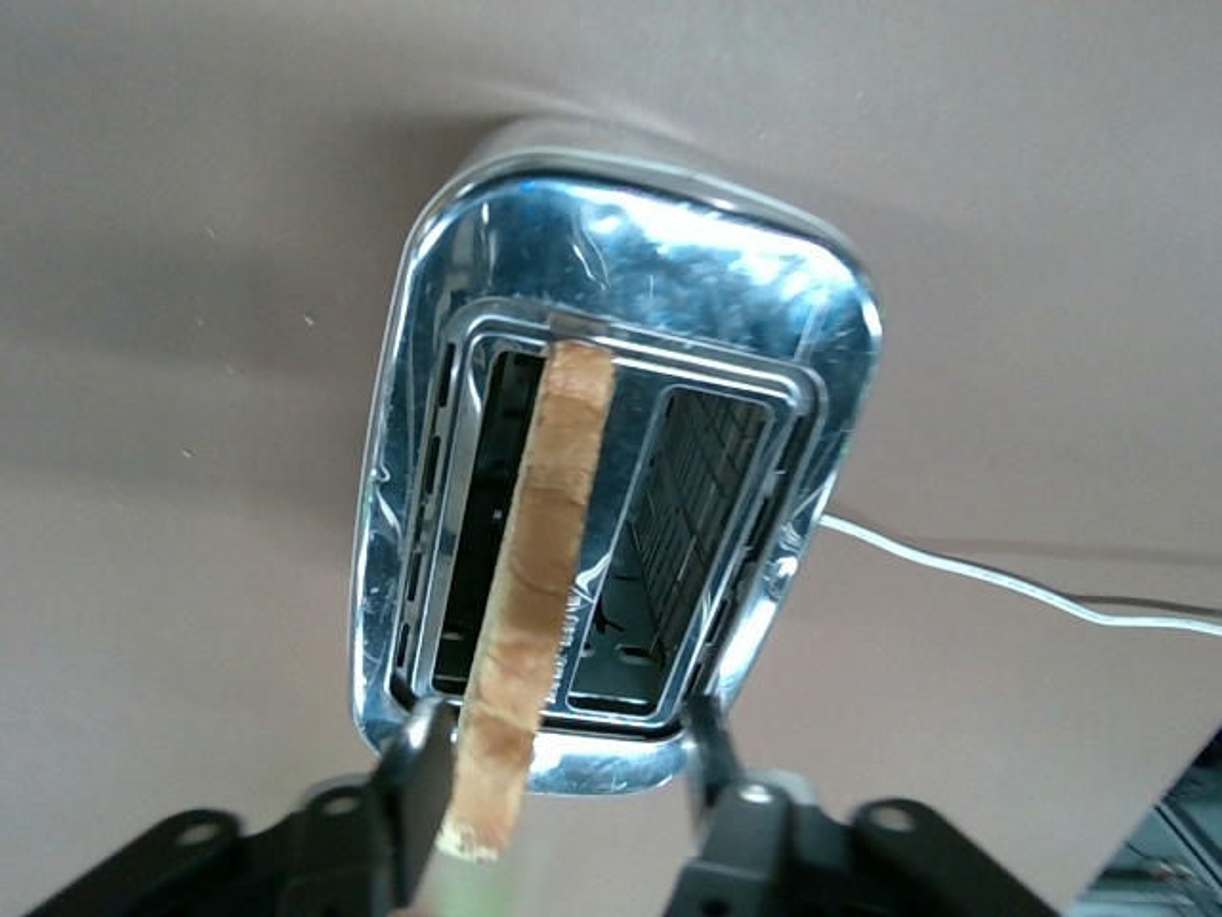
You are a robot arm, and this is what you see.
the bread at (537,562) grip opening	1.9 centimetres
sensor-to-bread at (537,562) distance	18.9 centimetres
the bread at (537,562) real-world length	13.7 centimetres
